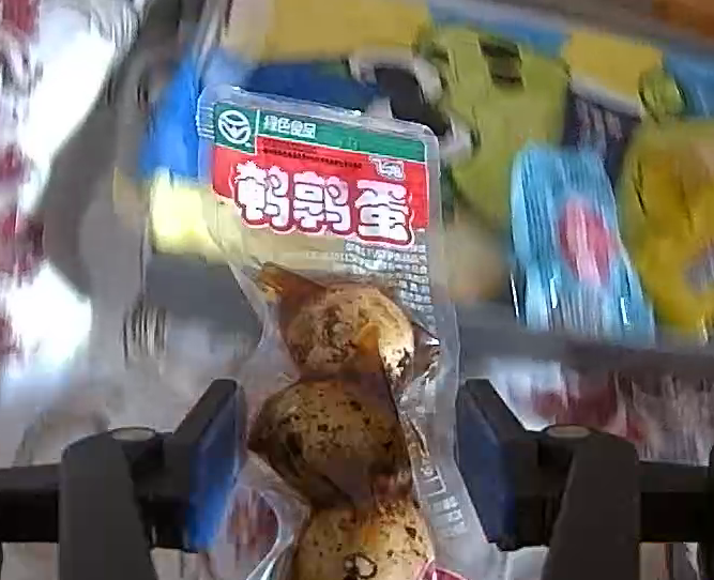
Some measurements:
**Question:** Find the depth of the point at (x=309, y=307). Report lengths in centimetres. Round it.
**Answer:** 16 centimetres.

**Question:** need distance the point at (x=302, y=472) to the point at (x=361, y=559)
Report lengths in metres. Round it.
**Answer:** 0.02 metres.

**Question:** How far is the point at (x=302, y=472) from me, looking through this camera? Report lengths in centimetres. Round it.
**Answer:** 14 centimetres.

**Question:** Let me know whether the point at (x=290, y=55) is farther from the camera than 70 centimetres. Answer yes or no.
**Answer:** No.

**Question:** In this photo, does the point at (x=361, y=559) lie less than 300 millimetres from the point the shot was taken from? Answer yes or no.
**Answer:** Yes.

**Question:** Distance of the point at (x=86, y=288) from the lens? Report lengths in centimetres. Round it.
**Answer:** 30 centimetres.

